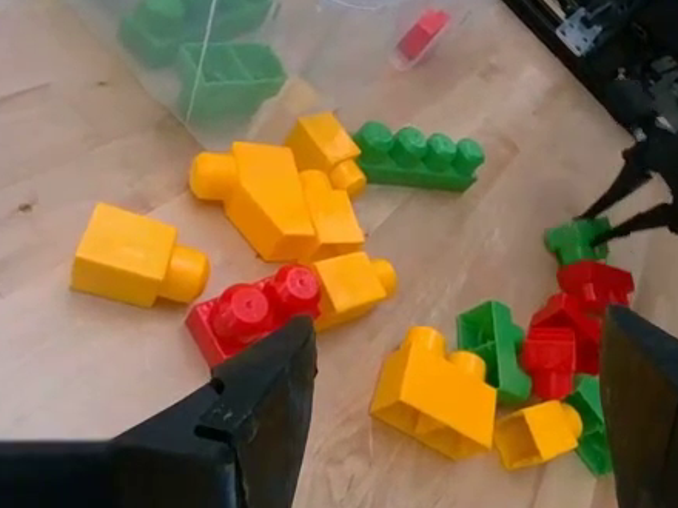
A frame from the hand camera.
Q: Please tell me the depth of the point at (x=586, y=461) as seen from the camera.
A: 13.4 inches
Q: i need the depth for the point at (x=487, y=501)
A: 11.5 inches
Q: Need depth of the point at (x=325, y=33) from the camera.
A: 9.9 inches
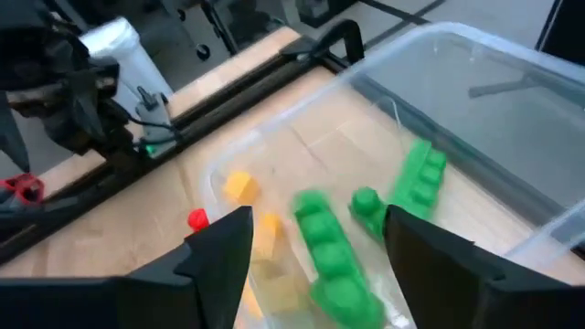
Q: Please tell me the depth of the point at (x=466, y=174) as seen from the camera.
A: 12.5 inches
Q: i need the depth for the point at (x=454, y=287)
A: 2.7 inches
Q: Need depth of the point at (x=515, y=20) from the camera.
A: 64.6 inches
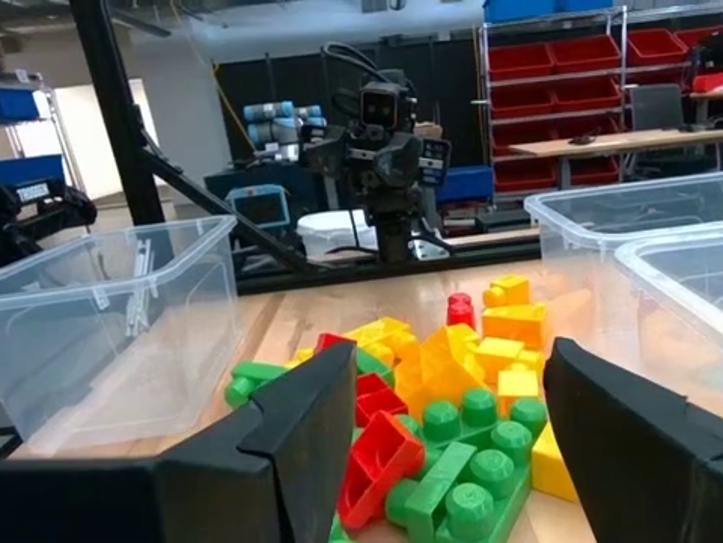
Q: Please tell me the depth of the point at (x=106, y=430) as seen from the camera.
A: 16.9 inches
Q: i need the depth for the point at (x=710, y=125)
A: 129.0 inches
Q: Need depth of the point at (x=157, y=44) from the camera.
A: 189.0 inches
